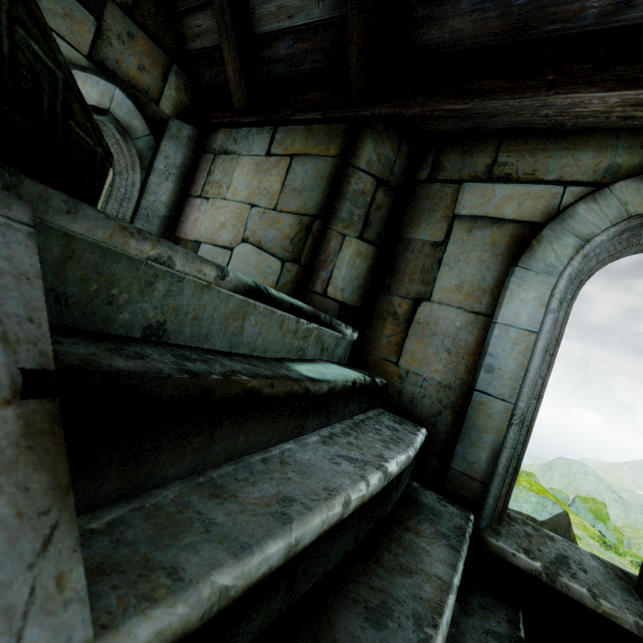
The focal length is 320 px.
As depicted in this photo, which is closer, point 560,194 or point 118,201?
point 560,194

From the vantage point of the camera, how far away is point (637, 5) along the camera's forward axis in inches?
60.6

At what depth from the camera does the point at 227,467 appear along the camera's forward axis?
86cm

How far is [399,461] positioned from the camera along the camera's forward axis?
1.32 metres

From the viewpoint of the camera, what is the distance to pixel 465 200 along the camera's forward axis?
2.16m

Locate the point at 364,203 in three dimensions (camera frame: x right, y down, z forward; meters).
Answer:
(0.31, -0.84, 2.30)

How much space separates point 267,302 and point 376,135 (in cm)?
172

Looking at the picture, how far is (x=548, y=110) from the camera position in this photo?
5.76ft

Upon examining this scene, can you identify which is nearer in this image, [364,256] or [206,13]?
[364,256]

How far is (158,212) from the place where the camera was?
10.0ft

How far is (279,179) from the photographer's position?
2.64 meters

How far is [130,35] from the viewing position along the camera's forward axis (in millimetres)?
2752

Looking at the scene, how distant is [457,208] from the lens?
217cm

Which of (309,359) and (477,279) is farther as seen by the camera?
(477,279)

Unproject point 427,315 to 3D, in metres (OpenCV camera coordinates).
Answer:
(0.71, -0.04, 2.14)

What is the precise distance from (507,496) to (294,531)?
1.71 m

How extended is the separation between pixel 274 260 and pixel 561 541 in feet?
8.58

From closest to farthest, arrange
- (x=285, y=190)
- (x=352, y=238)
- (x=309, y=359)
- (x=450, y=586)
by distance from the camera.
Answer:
1. (x=450, y=586)
2. (x=309, y=359)
3. (x=352, y=238)
4. (x=285, y=190)

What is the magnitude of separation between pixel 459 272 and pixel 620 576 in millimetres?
1873

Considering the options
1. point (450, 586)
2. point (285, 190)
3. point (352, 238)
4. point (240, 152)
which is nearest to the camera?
point (450, 586)

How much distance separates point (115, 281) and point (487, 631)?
1.89 m

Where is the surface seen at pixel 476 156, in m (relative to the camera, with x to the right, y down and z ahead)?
(1.05, -1.12, 2.17)

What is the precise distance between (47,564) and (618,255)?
2560 millimetres
